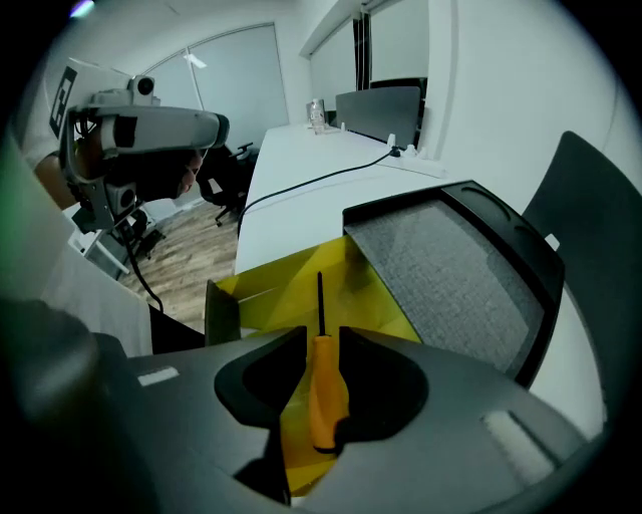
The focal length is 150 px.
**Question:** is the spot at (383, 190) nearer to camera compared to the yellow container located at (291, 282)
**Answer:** no

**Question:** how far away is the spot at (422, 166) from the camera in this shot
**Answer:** The range from the camera to the spot at (422, 166) is 350 mm.

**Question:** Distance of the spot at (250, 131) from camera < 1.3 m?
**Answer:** no

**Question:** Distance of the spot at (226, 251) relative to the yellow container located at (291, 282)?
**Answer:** The yellow container located at (291, 282) and the spot at (226, 251) sit about 1363 mm from each other.

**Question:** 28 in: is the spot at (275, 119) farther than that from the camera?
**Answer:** yes

